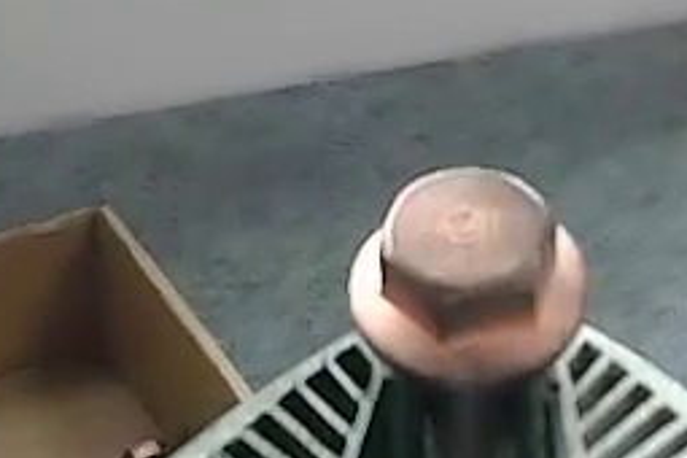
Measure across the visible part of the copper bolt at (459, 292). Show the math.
Physical size ~ 1.9 cm
Edge pixels: (393, 359), (545, 207)
Size in the image = sqrt((545 - 393)**2 + (359 - 207)**2) = 215 px
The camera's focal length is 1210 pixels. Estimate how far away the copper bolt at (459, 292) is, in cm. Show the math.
Depth = focal length * physical size / size in the image = 1210 * 1.9 / 215 = 10.7 cm
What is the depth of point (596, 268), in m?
0.455
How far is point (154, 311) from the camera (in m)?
0.335
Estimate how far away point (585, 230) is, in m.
0.476
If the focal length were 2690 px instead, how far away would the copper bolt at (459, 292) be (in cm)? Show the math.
Depth = focal length * physical size / size in the image = 2690 * 1.9 / 215 = 23.8 cm
